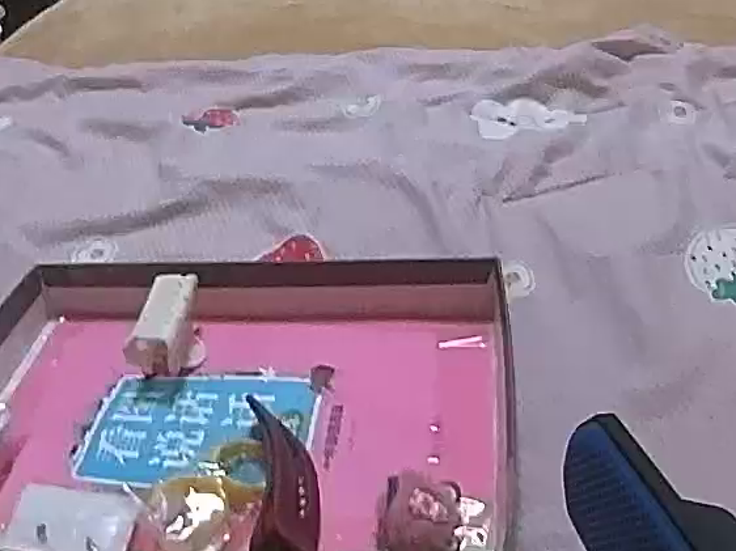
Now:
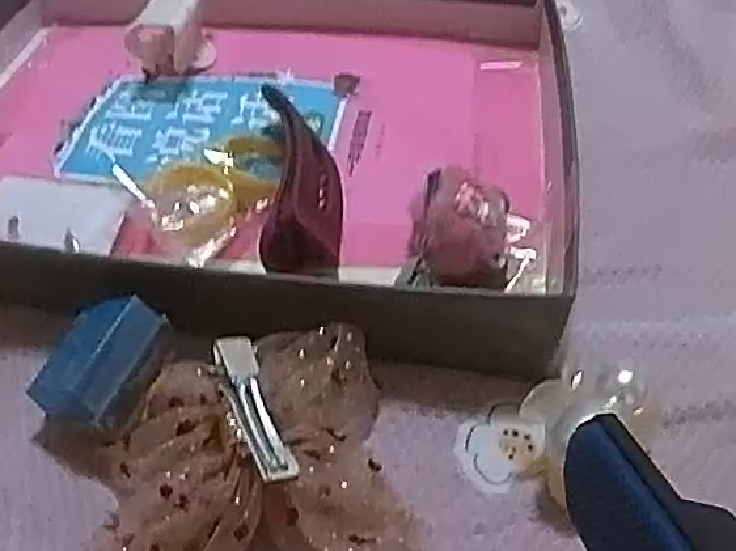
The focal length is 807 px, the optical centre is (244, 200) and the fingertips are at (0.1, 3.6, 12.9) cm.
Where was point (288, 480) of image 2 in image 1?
out of view
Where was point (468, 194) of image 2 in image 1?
[420, 498]
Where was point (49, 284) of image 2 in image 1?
out of view
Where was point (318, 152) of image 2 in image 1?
[297, 455]
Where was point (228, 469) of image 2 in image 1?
out of view
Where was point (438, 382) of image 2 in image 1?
out of view
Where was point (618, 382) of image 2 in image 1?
out of view
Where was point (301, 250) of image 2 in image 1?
out of view
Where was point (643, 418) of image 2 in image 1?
out of view
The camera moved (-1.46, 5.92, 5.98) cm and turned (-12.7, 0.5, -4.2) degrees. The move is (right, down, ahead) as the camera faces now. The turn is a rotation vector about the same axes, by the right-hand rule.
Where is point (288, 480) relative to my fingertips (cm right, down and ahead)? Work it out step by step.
Match in image 1: out of view, so can't triangulate
Depth ≈ 20.8 cm
Right of the camera ≈ 1.2 cm
Down from the camera ≈ 7.6 cm
Offset = (right, down, depth) − fingertips = (1.2, 7.6, 20.8) − (0.1, 3.6, 12.9) = (1.1, 4.0, 7.9) cm
Would closing now pinch that exact spot? no
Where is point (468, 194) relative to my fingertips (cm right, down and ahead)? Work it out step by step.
Match in image 1: (420, 498)
Lens distortion: too large to triangulate
Depth ≈ 27.4 cm
Right of the camera ≈ 7.8 cm
Down from the camera ≈ -0.2 cm
Offset = (right, down, depth) − fingertips = (7.8, -0.2, 27.4) − (0.1, 3.6, 12.9) = (7.7, -3.8, 14.5) cm
Would closing now pinch that exact spot? no
